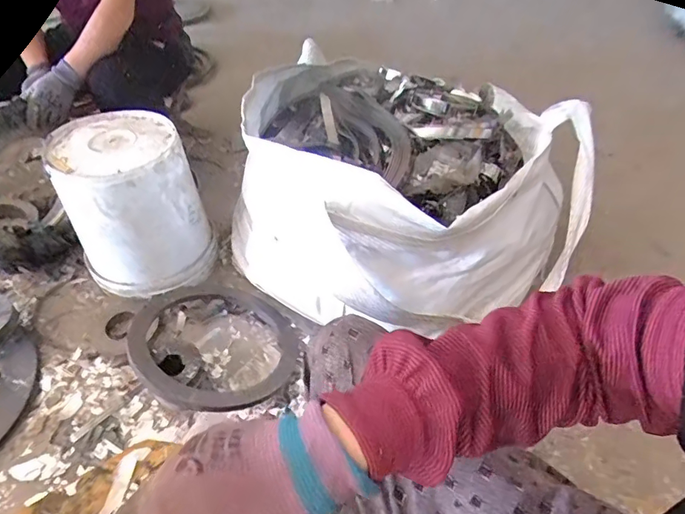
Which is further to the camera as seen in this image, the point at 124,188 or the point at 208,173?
the point at 208,173

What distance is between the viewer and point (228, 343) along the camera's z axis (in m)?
1.050

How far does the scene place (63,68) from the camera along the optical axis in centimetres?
103.7

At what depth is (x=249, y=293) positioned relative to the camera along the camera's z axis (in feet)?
3.734

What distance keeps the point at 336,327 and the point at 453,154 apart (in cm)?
49.2

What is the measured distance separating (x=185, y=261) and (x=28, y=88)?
53.5cm

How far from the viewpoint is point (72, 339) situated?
1028 mm

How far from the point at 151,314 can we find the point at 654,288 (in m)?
0.936

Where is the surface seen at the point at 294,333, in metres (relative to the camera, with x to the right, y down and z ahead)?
(-0.114, 0.182, 1.069)

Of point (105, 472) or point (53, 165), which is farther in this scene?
point (53, 165)

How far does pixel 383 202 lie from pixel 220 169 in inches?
38.50

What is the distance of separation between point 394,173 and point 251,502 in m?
0.718

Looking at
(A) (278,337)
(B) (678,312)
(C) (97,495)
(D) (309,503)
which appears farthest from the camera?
(A) (278,337)

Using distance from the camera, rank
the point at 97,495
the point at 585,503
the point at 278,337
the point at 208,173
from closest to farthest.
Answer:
the point at 585,503, the point at 97,495, the point at 278,337, the point at 208,173

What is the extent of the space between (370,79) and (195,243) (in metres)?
0.594

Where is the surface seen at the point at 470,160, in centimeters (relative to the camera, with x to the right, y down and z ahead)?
(25.4, -19.2, 89.0)

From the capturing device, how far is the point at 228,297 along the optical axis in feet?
3.629

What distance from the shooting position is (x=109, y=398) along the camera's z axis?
943 mm

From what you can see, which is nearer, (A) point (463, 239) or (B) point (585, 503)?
(B) point (585, 503)

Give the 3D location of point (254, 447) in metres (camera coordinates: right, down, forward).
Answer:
(-0.047, 0.102, 0.238)

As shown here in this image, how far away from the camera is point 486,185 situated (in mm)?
931

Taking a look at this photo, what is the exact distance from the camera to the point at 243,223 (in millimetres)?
1153

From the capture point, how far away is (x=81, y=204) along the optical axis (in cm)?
92.0
